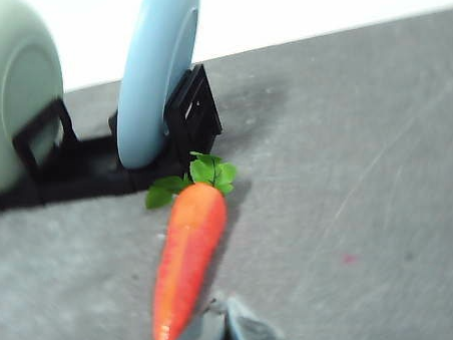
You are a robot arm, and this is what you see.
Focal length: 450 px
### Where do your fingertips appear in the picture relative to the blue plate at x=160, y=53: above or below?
below

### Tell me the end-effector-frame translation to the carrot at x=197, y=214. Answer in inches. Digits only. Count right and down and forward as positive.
-0.8, 1.7, 7.8

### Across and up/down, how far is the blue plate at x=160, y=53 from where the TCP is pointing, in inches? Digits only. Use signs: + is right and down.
-2.0, -2.6

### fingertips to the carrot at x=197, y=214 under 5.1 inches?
no

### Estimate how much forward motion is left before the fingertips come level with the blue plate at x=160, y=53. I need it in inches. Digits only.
10.3

